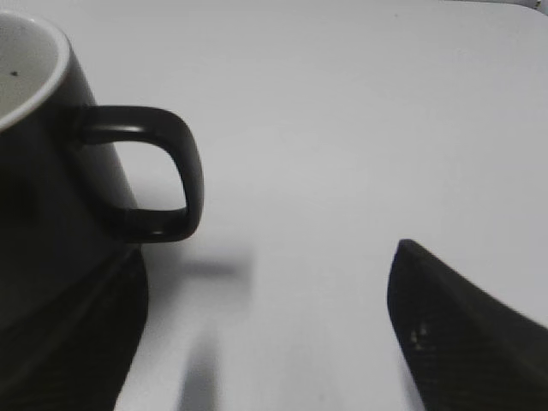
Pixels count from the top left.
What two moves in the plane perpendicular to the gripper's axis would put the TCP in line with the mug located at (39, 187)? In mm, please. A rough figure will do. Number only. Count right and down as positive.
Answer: [-62, -27]
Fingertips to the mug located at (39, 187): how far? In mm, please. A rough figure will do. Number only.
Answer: 67
